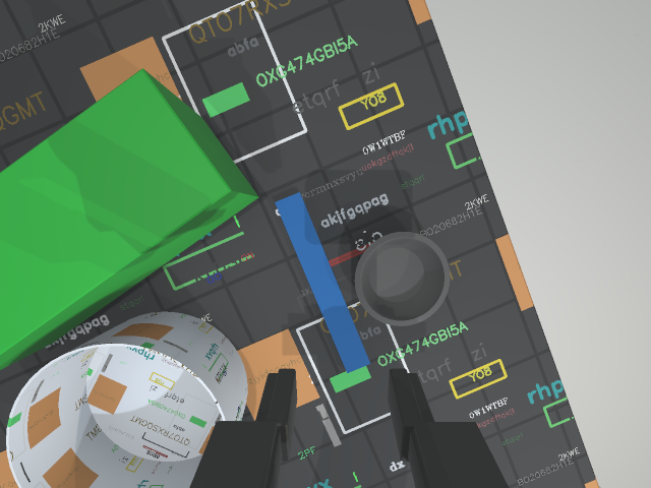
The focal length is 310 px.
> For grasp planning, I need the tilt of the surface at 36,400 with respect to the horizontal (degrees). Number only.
89
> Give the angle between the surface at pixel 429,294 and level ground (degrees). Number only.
58
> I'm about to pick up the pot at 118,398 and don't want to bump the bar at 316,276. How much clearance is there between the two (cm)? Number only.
7
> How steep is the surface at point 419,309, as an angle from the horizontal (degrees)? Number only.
63
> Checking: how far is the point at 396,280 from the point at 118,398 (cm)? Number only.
21
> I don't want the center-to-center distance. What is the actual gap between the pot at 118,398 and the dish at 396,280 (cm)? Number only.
9
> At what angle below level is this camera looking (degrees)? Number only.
83
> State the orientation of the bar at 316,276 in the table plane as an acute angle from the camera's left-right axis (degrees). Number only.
68
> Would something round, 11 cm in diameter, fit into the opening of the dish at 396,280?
no
